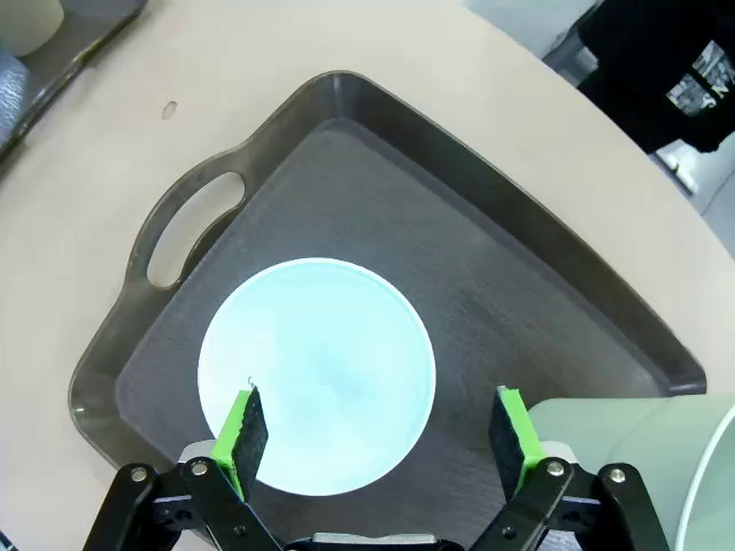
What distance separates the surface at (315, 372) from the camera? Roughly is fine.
Approximately 19 cm
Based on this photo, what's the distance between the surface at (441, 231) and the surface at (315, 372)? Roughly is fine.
Approximately 13 cm
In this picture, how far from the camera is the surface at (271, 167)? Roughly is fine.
Approximately 25 cm
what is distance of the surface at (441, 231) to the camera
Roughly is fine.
Approximately 27 cm
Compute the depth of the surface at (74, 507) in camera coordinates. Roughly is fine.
Approximately 21 cm
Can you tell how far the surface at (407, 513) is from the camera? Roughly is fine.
Approximately 23 cm
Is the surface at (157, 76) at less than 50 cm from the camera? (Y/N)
Y
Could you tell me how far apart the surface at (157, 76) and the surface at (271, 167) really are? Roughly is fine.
Approximately 13 cm
